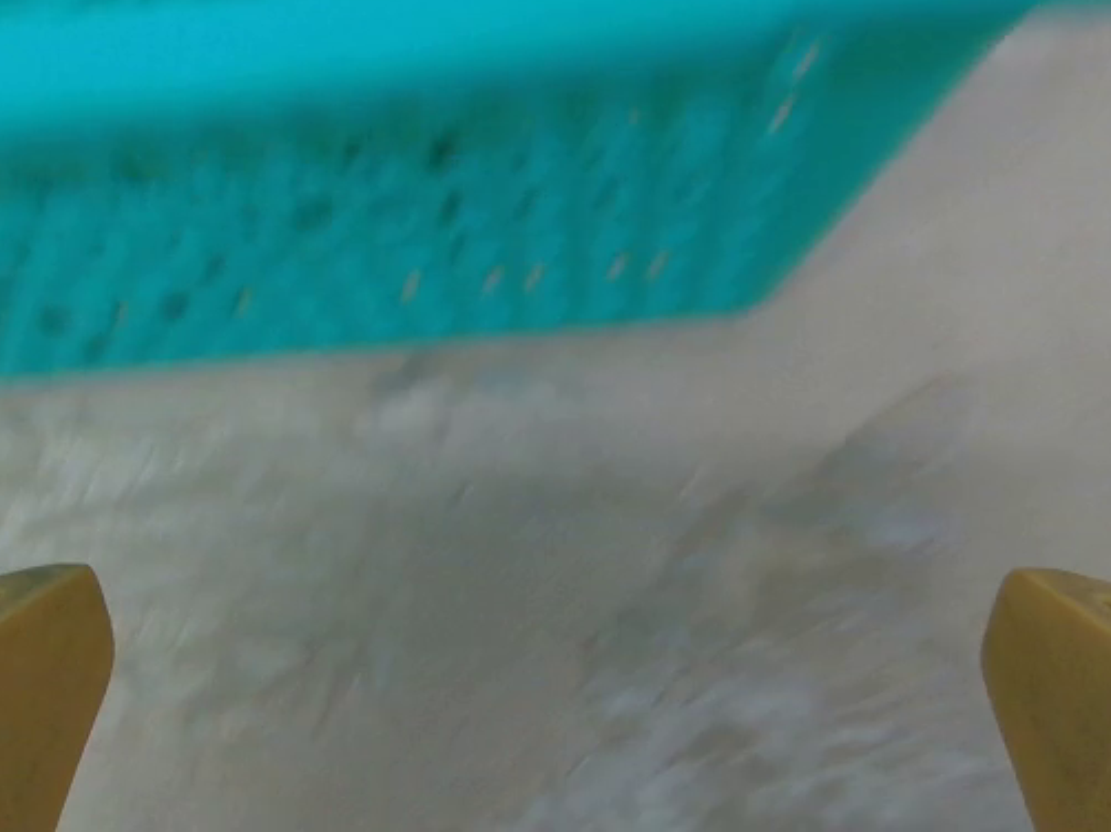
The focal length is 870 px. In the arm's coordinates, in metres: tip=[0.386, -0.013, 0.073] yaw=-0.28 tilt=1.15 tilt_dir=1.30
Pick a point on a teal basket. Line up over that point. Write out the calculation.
Teal basket: pixel (237, 63)
Spot straight below the gripper: (559, 734)
Error right in the picture ≈ -0.025 m
Error up in the picture ≈ 0.031 m
Picture right, in the arm's axes = (cos(yaw), sin(yaw)) = (cos(-0.28), sin(-0.28)) = (0.961, -0.276)
Picture up, in the arm's axes = (-sin(yaw), cos(yaw)) = (0.276, 0.961)
Move = error right × picture right + error up × picture up = -0.025 × (0.961, -0.276) + 0.031 × (0.276, 0.961) = (-0.015, 0.037) m
Goal = tip + move = (0.386, -0.013) + (-0.015, 0.037) = (0.371, 0.024) m
Distance to move = √((-0.015)² + 0.037²) = 0.040 m
Lined up before the move (within 0.02 m)? 0.040 ≥ 0.02, so no
